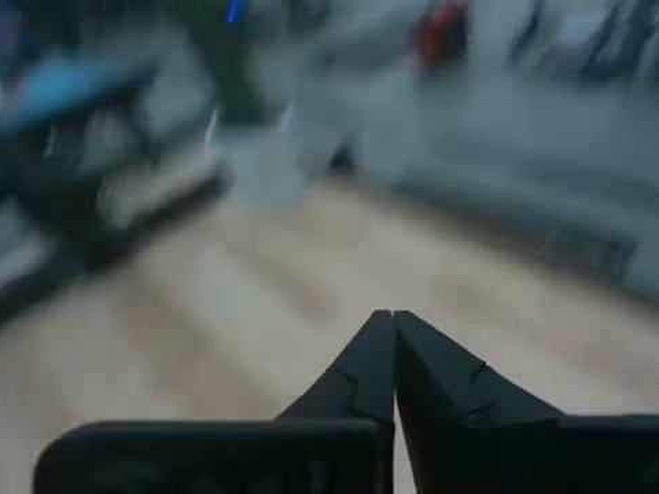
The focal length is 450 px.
Q1. Work out how far the spot at pixel (551, 327) is from the camera's viewpoint. (Unit: inches)
A1. It's about 16.4 inches away.

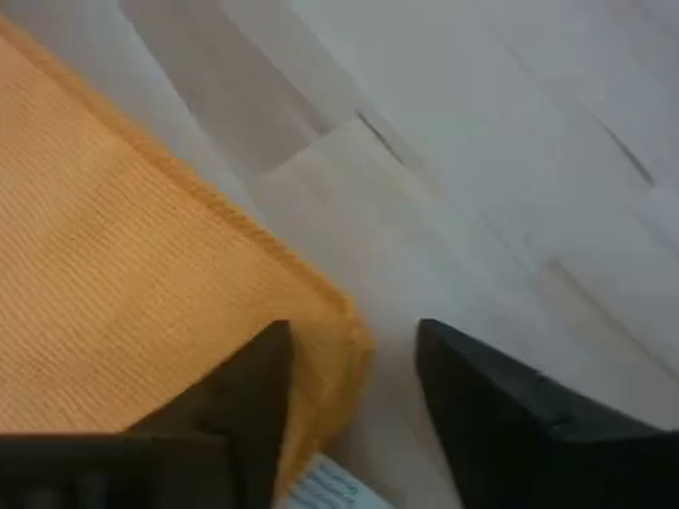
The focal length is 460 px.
Q2. Work out how far the spot at pixel (485, 195) is from the camera's viewpoint. (Unit: inches)
A2. It's about 4.5 inches away.

